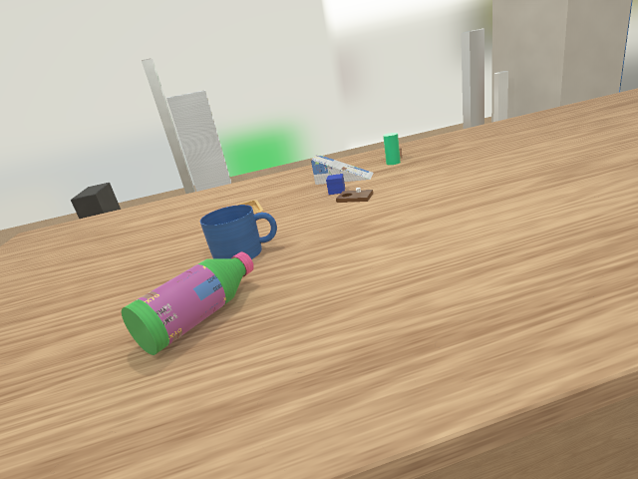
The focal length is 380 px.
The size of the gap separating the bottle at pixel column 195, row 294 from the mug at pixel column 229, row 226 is 5.1 centimetres.
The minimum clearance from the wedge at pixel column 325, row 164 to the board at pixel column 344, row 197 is 9.4 centimetres.
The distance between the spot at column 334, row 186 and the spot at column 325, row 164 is 10.0 centimetres.
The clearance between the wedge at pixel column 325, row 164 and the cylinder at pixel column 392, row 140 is 6.1 centimetres.
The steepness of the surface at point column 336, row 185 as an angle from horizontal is 89°.
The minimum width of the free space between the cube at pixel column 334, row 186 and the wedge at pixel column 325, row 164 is 4.9 centimetres.
